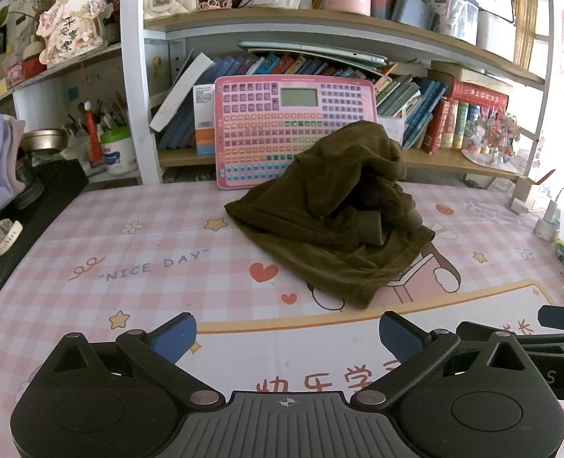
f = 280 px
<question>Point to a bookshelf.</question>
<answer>(364,26)</answer>
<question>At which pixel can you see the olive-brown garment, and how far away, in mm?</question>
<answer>(326,227), 352 mm</answer>
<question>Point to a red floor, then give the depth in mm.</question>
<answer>The camera can't see the red floor from here.</answer>
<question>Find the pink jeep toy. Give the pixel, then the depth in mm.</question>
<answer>This photo doesn't show any pink jeep toy.</answer>
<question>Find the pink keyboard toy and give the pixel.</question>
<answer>(294,132)</answer>
